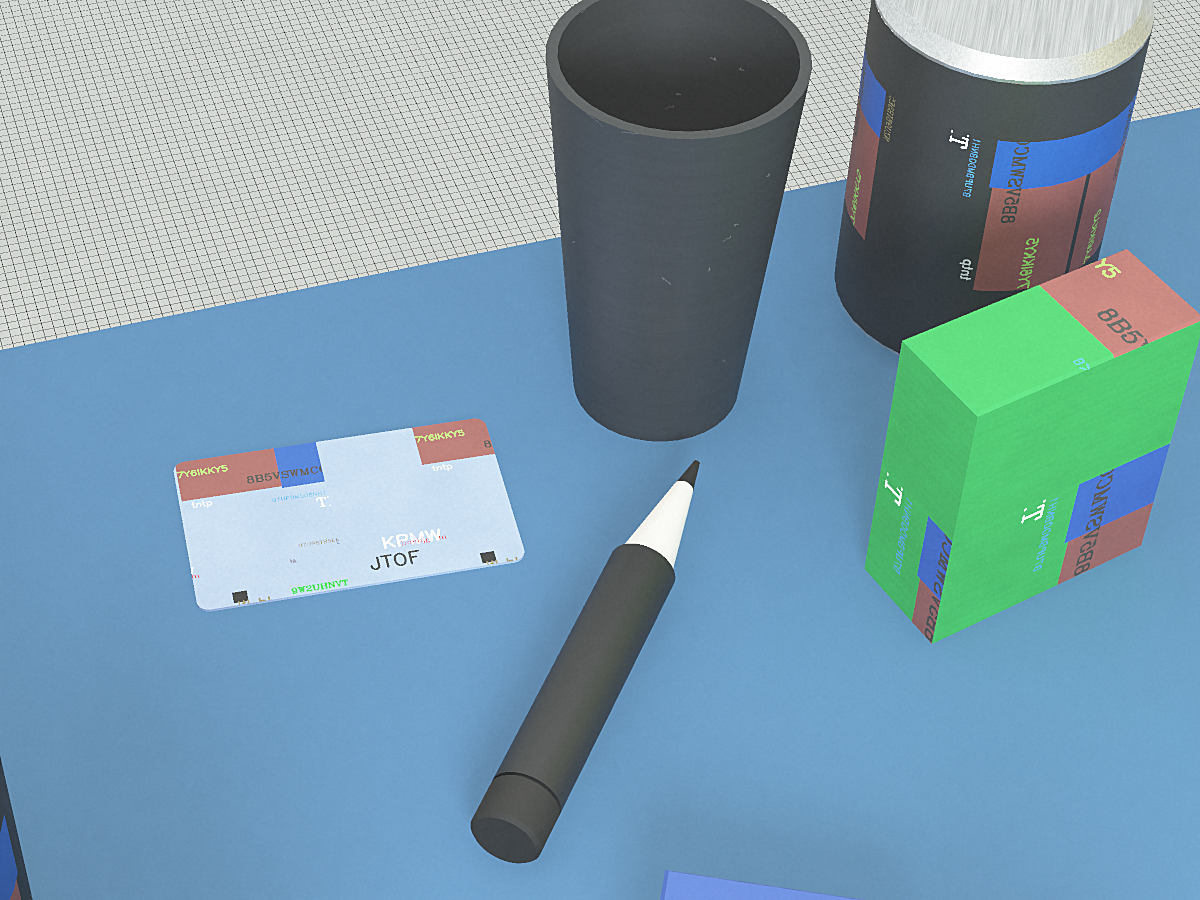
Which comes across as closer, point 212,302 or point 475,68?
point 212,302

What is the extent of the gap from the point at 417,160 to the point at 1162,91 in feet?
2.113

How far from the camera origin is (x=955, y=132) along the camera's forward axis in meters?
0.640

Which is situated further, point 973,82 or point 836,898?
point 973,82

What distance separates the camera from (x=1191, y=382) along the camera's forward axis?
2.306 feet

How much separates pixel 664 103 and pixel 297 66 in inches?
58.38

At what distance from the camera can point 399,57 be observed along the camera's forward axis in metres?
2.111

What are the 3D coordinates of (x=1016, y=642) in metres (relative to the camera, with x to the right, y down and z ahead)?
(0.107, 0.049, 0.632)

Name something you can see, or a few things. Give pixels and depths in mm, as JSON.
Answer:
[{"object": "cup", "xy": [669, 197], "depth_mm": 607}, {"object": "can", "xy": [982, 152], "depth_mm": 642}]

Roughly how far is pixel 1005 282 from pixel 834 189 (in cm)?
10.0

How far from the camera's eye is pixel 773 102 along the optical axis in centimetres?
63.9

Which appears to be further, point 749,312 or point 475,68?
point 475,68

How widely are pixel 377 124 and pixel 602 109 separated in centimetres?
141.7

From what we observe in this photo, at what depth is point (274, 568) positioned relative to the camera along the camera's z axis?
0.640 metres

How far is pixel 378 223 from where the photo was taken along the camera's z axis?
1.956 metres

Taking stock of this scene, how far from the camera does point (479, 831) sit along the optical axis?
574 mm

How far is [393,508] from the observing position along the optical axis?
657 mm

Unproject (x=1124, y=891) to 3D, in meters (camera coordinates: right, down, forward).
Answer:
(0.123, 0.104, 0.579)
